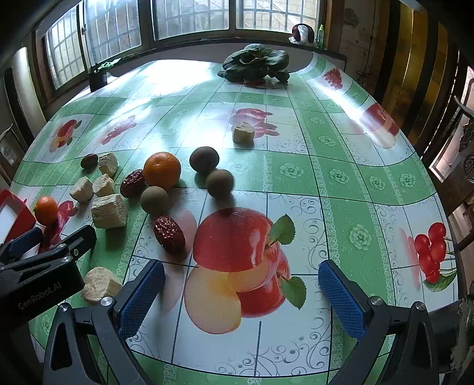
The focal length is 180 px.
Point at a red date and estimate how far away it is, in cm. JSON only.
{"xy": [169, 234], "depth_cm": 11.0}
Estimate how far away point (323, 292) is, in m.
0.102
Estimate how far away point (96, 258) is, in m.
0.112
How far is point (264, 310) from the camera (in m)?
0.098
